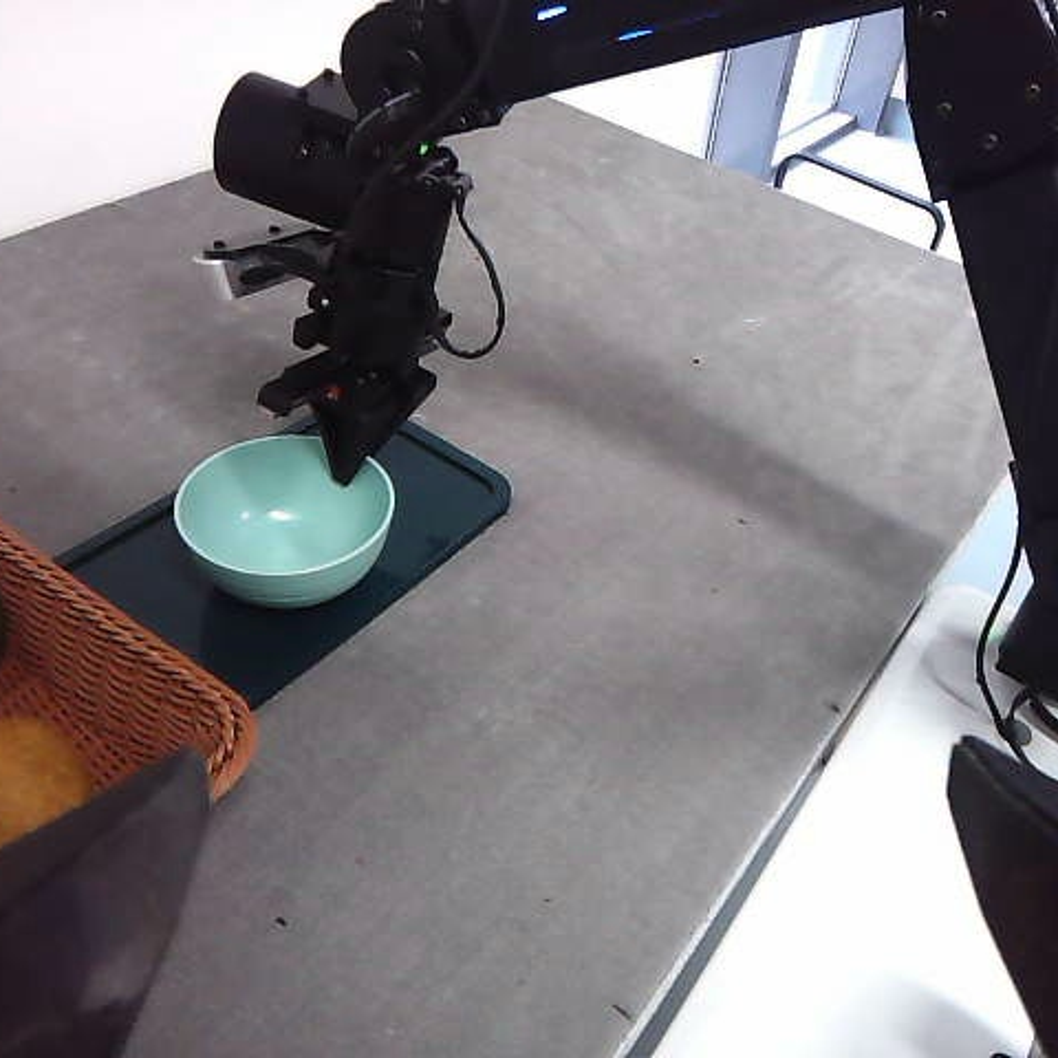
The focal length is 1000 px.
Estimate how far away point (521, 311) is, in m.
0.873
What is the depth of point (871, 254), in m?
1.035
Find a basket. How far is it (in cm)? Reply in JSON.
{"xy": [84, 640], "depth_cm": 49.7}
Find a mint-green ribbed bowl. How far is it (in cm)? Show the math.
Position in the image: (285, 519)
Edge pixels: (183, 479), (377, 558)
Size in the image = √((377 − 183)² + (558 − 479)²) = 209 px
Real size ≈ 12.1 cm
Depth = focal length × real size / size in the image = 1000 × 12.1 / 209 = 57.9 cm
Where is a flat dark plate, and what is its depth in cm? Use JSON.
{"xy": [439, 492], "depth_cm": 68.1}
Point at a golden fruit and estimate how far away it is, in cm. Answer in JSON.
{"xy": [5, 781], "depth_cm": 42.9}
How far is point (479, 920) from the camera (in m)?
0.469
